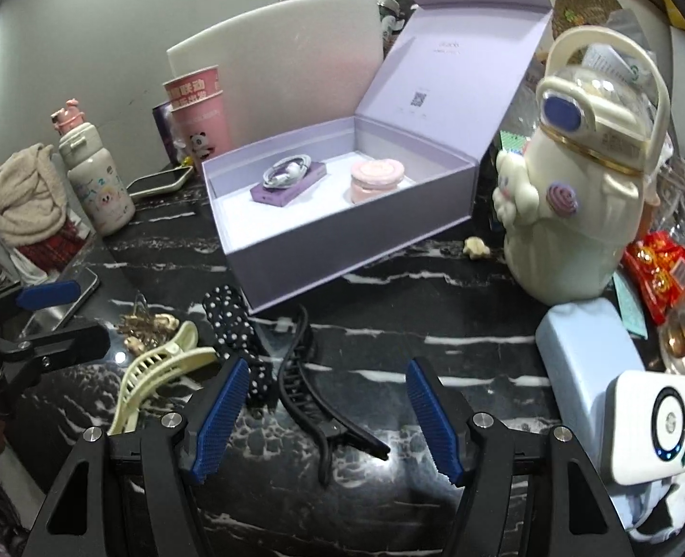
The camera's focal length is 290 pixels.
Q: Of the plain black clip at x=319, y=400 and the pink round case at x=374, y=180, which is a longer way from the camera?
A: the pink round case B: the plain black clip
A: A
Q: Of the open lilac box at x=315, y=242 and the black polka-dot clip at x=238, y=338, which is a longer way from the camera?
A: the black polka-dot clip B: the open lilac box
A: B
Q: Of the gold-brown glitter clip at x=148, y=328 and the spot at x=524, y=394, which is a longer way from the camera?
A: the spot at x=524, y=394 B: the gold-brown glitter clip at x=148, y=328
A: B
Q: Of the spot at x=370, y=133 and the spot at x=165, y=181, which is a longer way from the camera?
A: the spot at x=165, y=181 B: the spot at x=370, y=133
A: A
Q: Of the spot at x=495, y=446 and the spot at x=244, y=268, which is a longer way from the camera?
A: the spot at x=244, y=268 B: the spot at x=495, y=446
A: A
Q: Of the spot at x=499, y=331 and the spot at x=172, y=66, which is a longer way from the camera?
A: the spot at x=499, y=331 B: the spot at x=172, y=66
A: B
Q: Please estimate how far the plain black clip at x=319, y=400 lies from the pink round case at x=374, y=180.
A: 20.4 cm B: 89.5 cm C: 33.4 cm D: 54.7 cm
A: A
